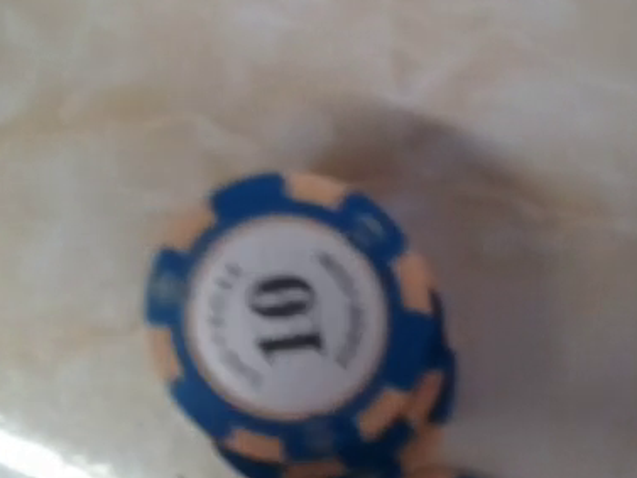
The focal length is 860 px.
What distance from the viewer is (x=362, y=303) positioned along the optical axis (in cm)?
11.6

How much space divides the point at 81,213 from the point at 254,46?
42 millimetres

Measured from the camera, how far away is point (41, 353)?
0.494ft

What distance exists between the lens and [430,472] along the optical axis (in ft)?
0.467

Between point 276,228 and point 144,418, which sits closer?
point 276,228

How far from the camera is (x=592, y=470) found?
14.0 centimetres

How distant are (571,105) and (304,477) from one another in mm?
73

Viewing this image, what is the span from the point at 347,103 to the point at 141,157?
37 millimetres

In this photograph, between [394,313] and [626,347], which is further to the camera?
[626,347]

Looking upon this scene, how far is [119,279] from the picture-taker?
148 mm

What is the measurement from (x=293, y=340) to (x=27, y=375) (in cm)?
6.1

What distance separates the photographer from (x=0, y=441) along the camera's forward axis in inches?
6.00

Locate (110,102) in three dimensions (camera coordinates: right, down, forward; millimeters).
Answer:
(-36, -24, 147)

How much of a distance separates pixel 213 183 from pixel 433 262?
39mm

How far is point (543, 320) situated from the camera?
0.140 meters

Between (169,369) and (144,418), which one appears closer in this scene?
(169,369)

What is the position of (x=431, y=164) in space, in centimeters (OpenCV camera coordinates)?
(1.9, -1.2, 14.1)

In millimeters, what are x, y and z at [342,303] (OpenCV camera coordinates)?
(3, 9, 116)

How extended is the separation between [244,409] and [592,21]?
84 millimetres

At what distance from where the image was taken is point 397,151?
0.142m

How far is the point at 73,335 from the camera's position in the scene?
0.150m
